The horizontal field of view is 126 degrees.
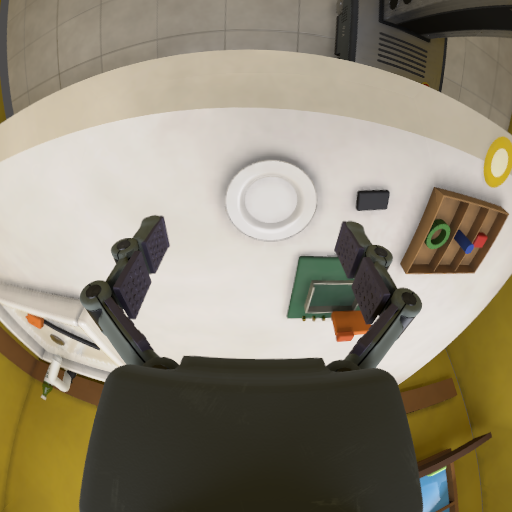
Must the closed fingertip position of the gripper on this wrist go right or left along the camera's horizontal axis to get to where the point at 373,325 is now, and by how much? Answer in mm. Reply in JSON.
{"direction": "right", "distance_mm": 45}

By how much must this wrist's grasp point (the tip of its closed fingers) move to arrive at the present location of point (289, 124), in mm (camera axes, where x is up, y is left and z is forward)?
(137, -41, 99)

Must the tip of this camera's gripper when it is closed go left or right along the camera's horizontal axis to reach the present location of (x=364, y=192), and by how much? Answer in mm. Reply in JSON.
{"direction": "right", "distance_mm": 148}

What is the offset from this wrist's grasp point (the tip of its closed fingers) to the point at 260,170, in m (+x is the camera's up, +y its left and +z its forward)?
(0.087, -0.007, 0.126)

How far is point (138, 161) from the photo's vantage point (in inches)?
10.46

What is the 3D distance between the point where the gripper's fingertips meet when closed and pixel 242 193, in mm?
164

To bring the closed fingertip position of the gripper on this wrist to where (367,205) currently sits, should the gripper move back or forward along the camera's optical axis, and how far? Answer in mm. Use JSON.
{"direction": "forward", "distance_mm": 156}

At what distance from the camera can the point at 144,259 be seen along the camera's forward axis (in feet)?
0.38

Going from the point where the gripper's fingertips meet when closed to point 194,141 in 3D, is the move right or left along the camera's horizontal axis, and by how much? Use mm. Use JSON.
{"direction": "left", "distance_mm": 72}

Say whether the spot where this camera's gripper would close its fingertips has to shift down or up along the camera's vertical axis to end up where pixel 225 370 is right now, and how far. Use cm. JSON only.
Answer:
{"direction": "down", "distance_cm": 4.3}

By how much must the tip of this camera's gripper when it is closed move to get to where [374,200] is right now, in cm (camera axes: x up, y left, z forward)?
(6.2, -16.6, 15.0)

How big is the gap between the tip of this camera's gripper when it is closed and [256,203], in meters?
0.17

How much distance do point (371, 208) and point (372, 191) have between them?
26 millimetres

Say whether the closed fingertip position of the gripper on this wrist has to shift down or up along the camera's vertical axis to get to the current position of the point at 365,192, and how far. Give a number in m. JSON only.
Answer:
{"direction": "up", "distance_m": 0.071}

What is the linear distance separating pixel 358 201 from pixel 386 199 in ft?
0.14

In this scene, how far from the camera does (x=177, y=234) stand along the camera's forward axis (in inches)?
13.59

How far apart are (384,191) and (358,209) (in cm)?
4.6

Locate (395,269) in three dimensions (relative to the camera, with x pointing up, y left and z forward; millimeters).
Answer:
(-26, -264, 388)

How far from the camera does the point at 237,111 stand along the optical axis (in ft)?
0.75

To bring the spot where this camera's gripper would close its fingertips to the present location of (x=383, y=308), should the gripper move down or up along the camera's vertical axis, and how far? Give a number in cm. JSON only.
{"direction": "down", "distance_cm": 4.0}
